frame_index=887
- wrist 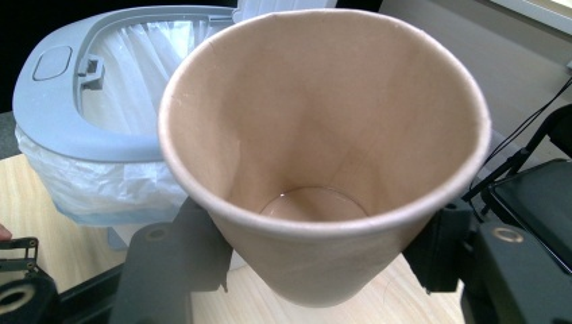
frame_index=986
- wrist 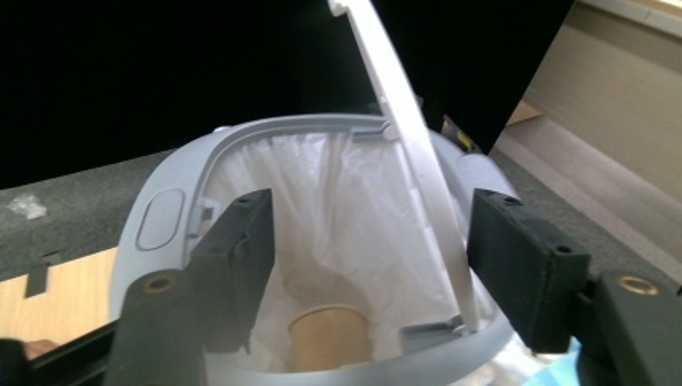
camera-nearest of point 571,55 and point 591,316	point 591,316
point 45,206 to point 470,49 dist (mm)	1702
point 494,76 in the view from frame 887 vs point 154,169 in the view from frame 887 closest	point 154,169 in the view from frame 887
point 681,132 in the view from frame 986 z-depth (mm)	1164
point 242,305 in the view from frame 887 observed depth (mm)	344
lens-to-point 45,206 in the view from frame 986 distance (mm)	1328
